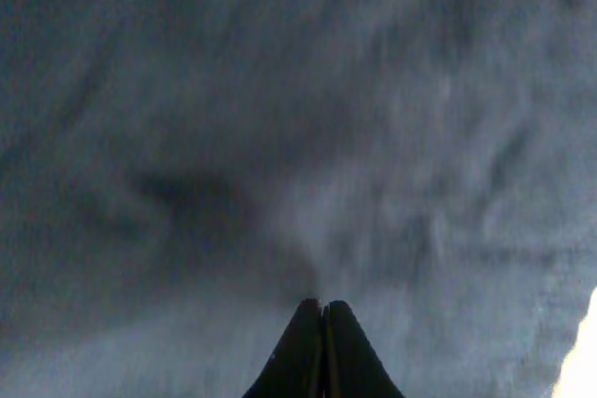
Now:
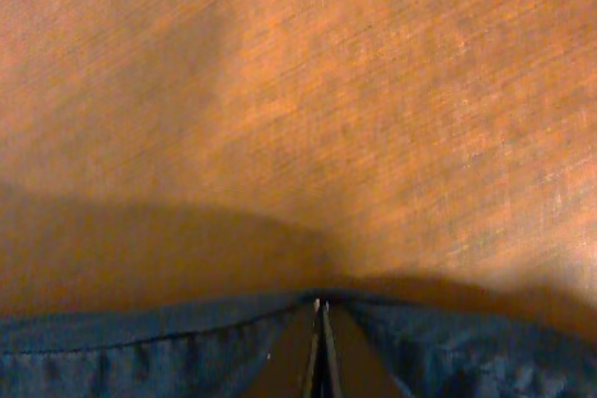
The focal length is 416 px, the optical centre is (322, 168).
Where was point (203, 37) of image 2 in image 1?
out of view
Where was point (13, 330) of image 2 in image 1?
out of view
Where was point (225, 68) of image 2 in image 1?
out of view
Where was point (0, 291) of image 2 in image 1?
out of view
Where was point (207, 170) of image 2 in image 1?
out of view
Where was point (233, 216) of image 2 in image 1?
out of view
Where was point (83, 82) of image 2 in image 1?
out of view
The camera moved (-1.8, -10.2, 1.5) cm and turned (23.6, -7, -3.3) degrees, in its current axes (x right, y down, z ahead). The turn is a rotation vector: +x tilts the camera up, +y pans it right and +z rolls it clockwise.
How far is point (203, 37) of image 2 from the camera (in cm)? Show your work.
In image 1: out of view, so can't triangulate
Estimated depth ≈ 11.7 cm
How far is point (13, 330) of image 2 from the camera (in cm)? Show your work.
In image 1: out of view, so can't triangulate
Estimated depth ≈ 11.8 cm
